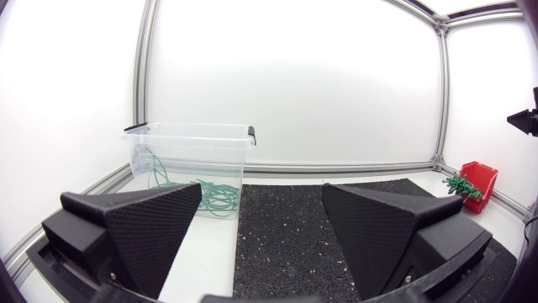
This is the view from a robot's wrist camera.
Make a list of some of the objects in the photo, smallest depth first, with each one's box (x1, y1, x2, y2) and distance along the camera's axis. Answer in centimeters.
- black rubber mat: [234, 178, 515, 302], 28.4 cm
- clear plastic bin: [124, 123, 256, 219], 32.6 cm
- green cable: [146, 147, 240, 217], 35.8 cm

